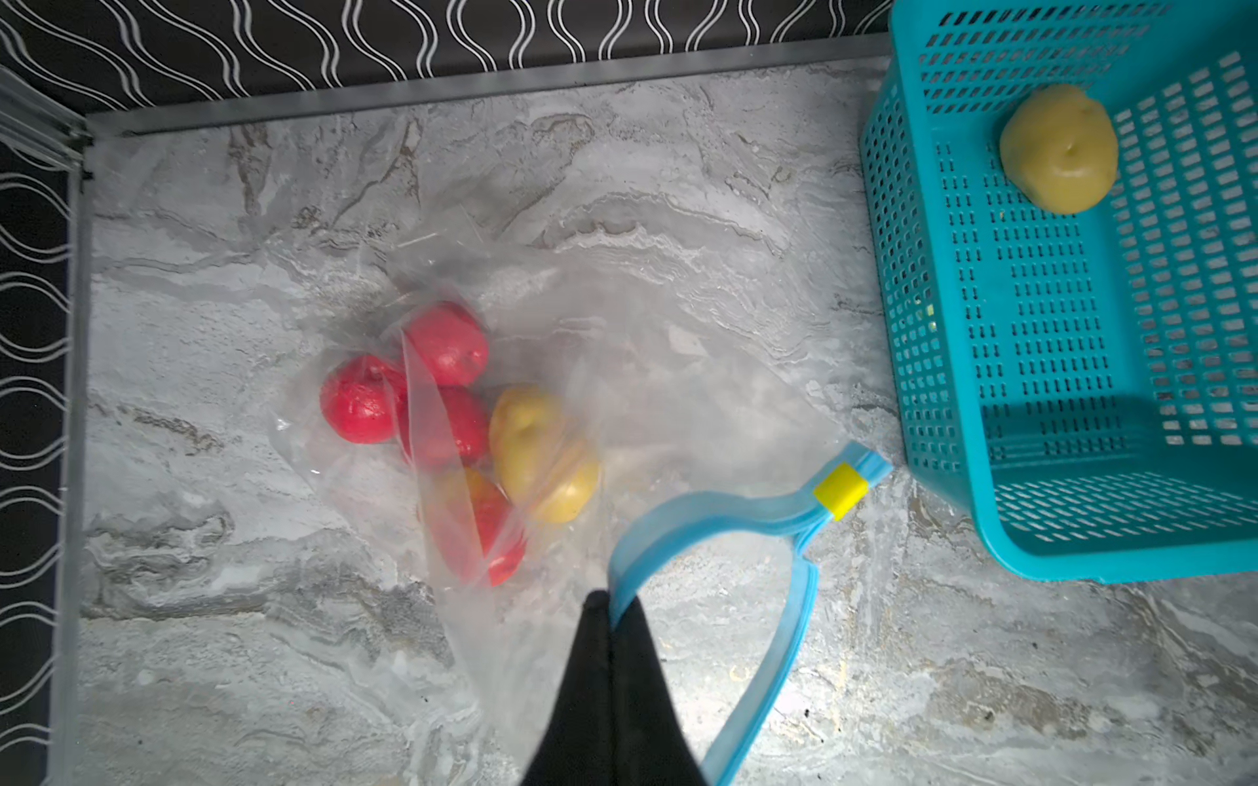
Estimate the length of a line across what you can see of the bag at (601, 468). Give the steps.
Actual span ≈ 30.1 cm
Edge pixels: (449, 641), (723, 331)
Span in the image = √((723 − 449)² + (641 − 331)²) = 414 px
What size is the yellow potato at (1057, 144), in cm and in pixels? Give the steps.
Actual span ≈ 9.1 cm
Edge pixels: (1019, 106), (1107, 193)
Span in the image = √((1107 − 1019)² + (193 − 106)²) = 124 px
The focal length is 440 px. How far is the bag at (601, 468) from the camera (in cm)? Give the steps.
Depth = focal length × actual span ÷ span in the image = 440 × 30.1 ÷ 414 = 32.0 cm
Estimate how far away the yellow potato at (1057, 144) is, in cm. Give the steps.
Depth = focal length × actual span ÷ span in the image = 440 × 9.1 ÷ 124 = 32.3 cm
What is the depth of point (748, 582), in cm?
33.2
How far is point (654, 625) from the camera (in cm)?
32.5
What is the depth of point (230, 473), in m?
0.332
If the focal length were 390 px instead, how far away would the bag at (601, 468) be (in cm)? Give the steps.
Depth = focal length × actual span ÷ span in the image = 390 × 30.1 ÷ 414 = 28.4 cm
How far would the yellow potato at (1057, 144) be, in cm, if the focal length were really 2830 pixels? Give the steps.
Depth = focal length × actual span ÷ span in the image = 2830 × 9.1 ÷ 124 = 207.7 cm
